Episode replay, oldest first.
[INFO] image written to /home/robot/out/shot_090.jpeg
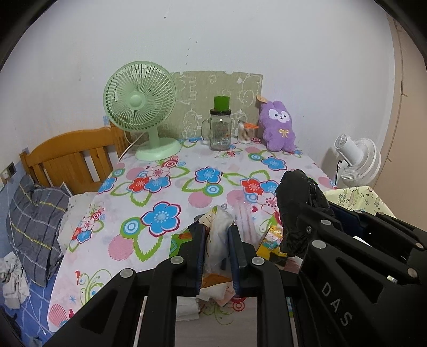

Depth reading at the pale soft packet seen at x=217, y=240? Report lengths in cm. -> 10.4 cm
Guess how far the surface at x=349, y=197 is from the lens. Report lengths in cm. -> 24.3 cm
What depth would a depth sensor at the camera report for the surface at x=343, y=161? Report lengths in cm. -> 62.7 cm
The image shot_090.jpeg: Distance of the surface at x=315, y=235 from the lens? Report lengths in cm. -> 7.4 cm
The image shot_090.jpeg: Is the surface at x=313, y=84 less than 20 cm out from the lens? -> no
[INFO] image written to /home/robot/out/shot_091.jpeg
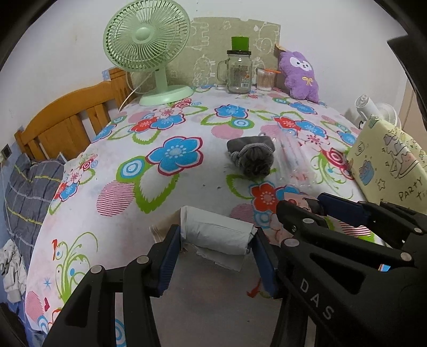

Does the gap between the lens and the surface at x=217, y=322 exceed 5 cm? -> yes
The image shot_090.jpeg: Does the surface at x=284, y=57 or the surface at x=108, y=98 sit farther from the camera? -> the surface at x=284, y=57
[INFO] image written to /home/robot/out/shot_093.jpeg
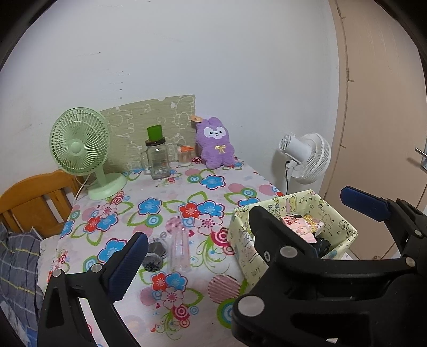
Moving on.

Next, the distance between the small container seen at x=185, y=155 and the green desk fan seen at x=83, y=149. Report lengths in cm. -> 38.2 cm
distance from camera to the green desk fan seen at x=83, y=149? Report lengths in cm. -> 34.1 cm
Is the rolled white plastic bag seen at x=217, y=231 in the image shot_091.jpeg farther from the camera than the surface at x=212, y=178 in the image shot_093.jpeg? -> no
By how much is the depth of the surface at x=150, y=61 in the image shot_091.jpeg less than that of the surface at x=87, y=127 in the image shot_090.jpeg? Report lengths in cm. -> 27.1 cm
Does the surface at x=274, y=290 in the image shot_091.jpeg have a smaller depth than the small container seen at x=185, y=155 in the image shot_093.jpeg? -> yes
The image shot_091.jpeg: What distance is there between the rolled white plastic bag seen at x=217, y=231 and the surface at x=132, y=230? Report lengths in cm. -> 9.4 cm
